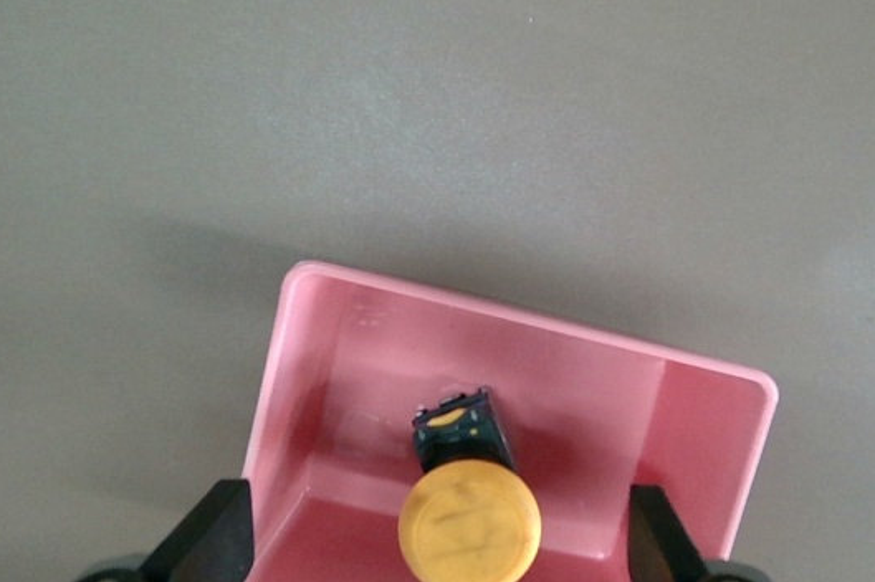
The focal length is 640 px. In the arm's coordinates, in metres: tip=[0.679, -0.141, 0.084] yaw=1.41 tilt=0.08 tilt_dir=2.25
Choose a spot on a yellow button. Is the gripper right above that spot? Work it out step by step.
Yellow button: at (472, 521)
Spot straight below the gripper: (446, 484)
Offset right in the image: about 0.007 m
Offset up in the image: about -0.009 m
Image right, in the arm's axes = (cos(yaw), sin(yaw)) = (cos(1.41), sin(1.41)) = (0.160, 0.987)
Image up, in the arm's axes = (-sin(yaw), cos(yaw)) = (-0.987, 0.160)
Move = offset right * image right + offset up * image up = 0.007 * (0.160, 0.987) + (-0.009) * (-0.987, 0.160) = (0.010, 0.005) m
Goal = tip + move = (0.679, -0.141) + (0.010, 0.005) = (0.689, -0.136) m
Distance to move = sqrt(0.010^2 + 0.005^2) = 0.011 m
Lined up (within 0.02 m)? 0.011 < 0.02, so yes
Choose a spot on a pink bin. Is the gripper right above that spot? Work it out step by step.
Pink bin: at (604, 412)
Spot straight below the gripper: (446, 484)
Offset right in the image: about 0.062 m
Offset up in the image: about -0.003 m
Image right, in the arm's axes = (cos(yaw), sin(yaw)) = (cos(1.41), sin(1.41)) = (0.160, 0.987)
Image up, in the arm's axes = (-sin(yaw), cos(yaw)) = (-0.987, 0.160)
Move = offset right * image right + offset up * image up = 0.062 * (0.160, 0.987) + (-0.003) * (-0.987, 0.160) = (0.013, 0.061) m
Goal = tip + move = (0.679, -0.141) + (0.013, 0.061) = (0.692, -0.080) m
Distance to move = sqrt(0.013^2 + 0.061^2) = 0.062 m
Lined up (within 0.02 m)? 0.062 >= 0.02, so no
